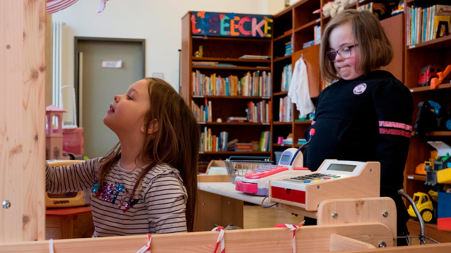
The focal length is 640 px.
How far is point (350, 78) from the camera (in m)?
1.889
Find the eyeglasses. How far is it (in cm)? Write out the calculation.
Pixel: (340, 52)
Opposite edges: (327, 57), (357, 44)
Apparent size = sqrt((357 - 327)^2 + (57 - 44)^2) = 33 px
True size ≈ 9.7 cm
Distance = focal length * true size / apparent size = 640 * 9.7 / 33 = 188.1 cm
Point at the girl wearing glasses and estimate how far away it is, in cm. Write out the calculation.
Pixel: (361, 103)
Opposite edges: (345, 9), (399, 235)
Apparent size = sqrt((399 - 345)^2 + (235 - 9)^2) = 232 px
True size ≈ 65.6 cm
Distance = focal length * true size / apparent size = 640 * 65.6 / 232 = 181.0 cm
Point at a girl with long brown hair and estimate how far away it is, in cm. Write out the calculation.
Pixel: (141, 165)
Opposite edges: (108, 236), (173, 88)
Apparent size = sqrt((173 - 108)^2 + (236 - 88)^2) = 162 px
True size ≈ 43.7 cm
Distance = focal length * true size / apparent size = 640 * 43.7 / 162 = 172.6 cm
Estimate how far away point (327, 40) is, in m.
1.961
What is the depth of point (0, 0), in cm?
124.0
